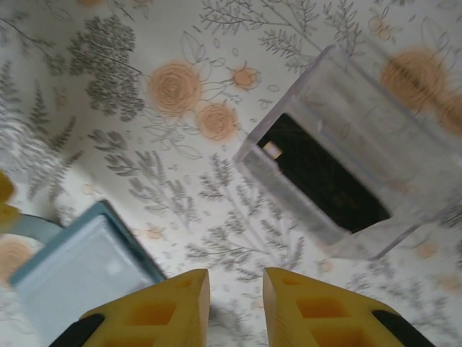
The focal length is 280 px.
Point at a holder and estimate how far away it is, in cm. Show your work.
Position in the image: (86, 267)
Edges: (23, 310), (135, 238)
Apparent span = √((135 - 23)² + (310 - 238)²) = 133 px
Actual span ≈ 10.5 cm
Distance = focal length · actual span / apparent span = 280 · 10.5 / 133 = 22.1 cm
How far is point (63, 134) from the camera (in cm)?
22.3
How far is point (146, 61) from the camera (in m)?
0.22
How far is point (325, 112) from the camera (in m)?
0.20
